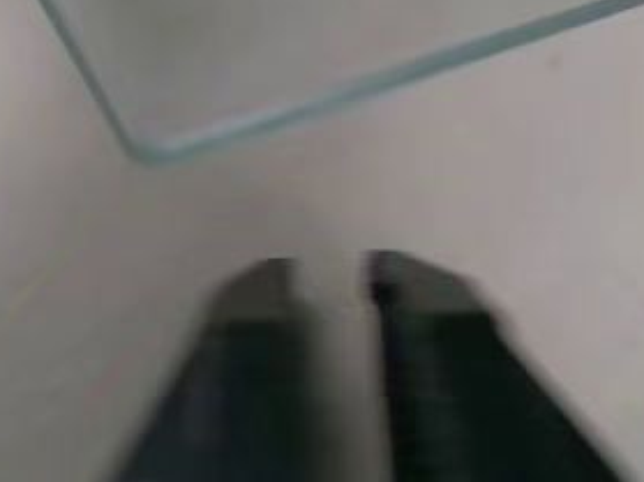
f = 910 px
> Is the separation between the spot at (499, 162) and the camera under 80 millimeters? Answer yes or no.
No.
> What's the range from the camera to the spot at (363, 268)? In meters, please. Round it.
Approx. 0.10 meters.
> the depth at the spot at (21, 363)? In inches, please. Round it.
Approx. 4 inches.
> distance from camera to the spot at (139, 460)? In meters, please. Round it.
Approx. 0.07 meters.
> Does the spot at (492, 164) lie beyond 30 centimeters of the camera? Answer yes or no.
No.
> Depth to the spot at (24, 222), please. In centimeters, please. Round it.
Approx. 10 centimeters.
